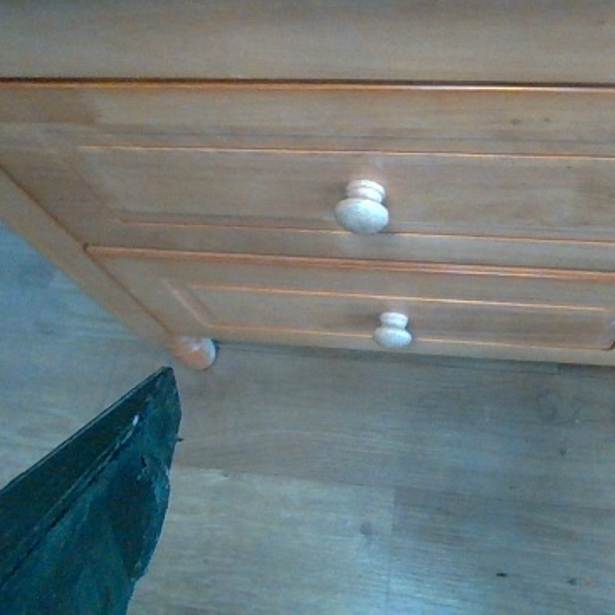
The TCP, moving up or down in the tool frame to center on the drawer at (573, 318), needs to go 18 cm down.
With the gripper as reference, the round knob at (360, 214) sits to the left.
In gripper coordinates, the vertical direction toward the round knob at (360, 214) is down.
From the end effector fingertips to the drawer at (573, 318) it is 32 cm.
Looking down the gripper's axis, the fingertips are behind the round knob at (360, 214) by 19 cm.
